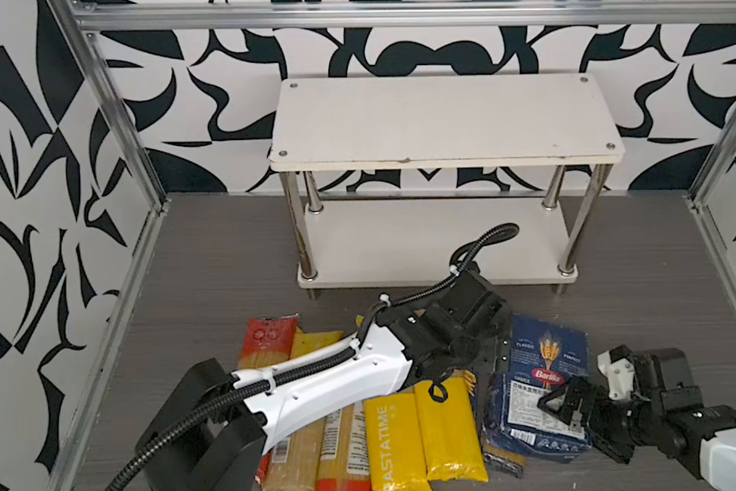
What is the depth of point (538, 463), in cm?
86.0
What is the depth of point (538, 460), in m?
0.858
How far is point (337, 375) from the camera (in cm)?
52.5
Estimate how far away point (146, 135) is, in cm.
115.9
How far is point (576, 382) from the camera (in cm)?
79.1
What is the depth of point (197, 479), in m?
0.450
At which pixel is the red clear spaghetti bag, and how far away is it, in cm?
(343, 486), 81.4 cm
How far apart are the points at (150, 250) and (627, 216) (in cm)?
102.0
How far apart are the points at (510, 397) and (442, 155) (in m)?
0.367
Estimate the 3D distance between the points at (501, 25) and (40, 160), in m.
0.781
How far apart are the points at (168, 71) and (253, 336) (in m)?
0.507
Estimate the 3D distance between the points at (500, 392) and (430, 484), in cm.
16.5
